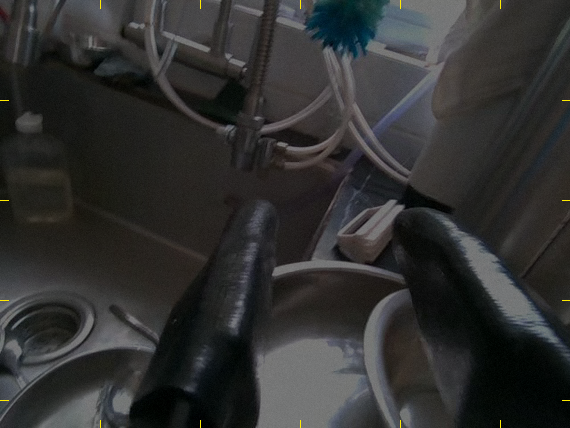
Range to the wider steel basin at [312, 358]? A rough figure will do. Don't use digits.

eighteen centimetres

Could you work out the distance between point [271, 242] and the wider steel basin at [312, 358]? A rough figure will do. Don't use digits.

twelve centimetres

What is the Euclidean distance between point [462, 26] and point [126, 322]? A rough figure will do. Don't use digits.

fifty-three centimetres

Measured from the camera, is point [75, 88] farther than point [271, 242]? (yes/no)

yes

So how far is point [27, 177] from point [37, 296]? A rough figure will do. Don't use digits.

eighteen centimetres

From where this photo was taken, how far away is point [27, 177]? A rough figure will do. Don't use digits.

fifty-two centimetres

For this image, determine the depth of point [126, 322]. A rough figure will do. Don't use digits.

forty-six centimetres

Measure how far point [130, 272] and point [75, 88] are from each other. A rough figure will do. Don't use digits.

twenty-eight centimetres

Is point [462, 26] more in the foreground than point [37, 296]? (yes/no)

yes

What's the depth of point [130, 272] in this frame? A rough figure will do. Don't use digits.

fifty-two centimetres

